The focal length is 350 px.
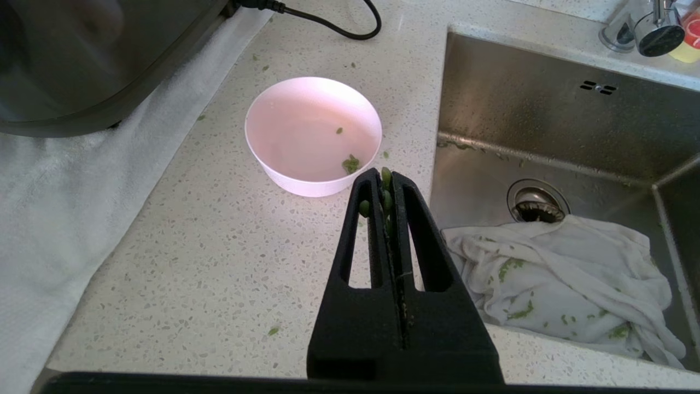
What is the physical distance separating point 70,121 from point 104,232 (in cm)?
8.9

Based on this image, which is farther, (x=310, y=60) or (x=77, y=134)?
(x=310, y=60)

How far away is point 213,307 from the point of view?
0.882 feet

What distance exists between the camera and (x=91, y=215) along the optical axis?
11.24 inches

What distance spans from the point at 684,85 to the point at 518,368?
543 mm

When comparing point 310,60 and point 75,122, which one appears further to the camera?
point 310,60

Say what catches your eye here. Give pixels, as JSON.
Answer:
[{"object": "bowl", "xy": [312, 134]}, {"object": "crumpled white cloth", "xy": [563, 268]}]

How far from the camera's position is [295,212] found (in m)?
0.324

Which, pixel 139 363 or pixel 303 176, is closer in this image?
pixel 139 363

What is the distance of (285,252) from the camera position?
0.990 ft

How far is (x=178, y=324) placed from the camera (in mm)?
260

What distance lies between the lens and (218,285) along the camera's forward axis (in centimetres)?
27.8

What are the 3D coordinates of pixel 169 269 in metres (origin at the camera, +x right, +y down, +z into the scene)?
(-0.144, 0.058, 0.279)

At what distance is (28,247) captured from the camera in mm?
271

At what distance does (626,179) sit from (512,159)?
0.778 ft

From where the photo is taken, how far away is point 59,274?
0.263m

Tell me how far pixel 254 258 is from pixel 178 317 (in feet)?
0.229

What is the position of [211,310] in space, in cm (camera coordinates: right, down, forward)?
(-10.6, 8.6, 26.8)
